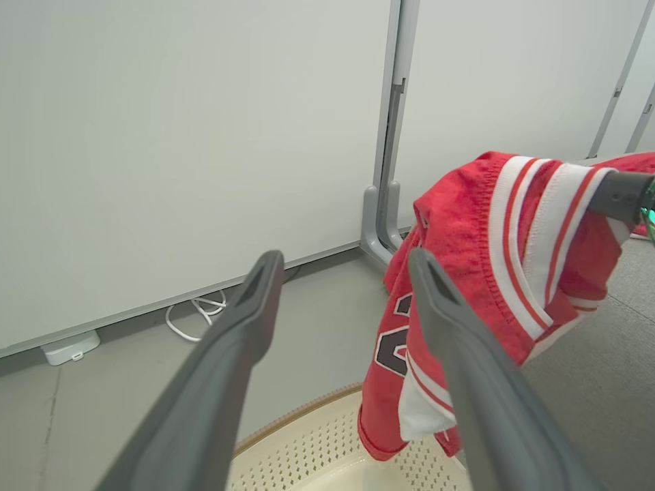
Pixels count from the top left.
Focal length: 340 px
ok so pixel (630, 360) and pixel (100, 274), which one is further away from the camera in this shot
pixel (100, 274)

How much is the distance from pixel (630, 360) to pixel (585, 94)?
about 116.5 centimetres

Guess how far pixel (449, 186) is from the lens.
about 19.2 centimetres

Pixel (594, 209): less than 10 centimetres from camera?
nope

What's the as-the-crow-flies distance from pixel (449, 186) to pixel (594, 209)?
about 7.4 centimetres

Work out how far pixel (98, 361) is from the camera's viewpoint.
about 70.5 centimetres

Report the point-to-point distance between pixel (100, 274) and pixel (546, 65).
about 126.6 centimetres

